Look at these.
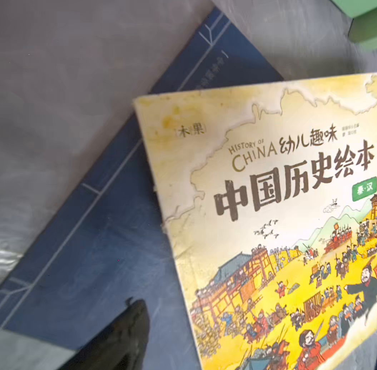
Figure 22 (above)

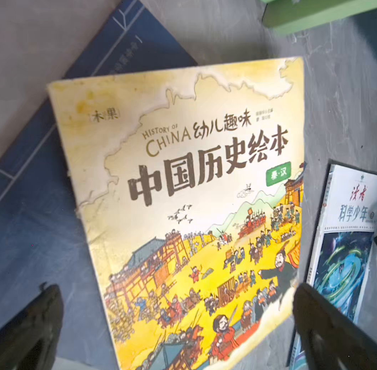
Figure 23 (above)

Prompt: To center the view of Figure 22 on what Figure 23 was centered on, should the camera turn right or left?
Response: Right.

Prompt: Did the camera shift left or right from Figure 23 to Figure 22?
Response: Left.

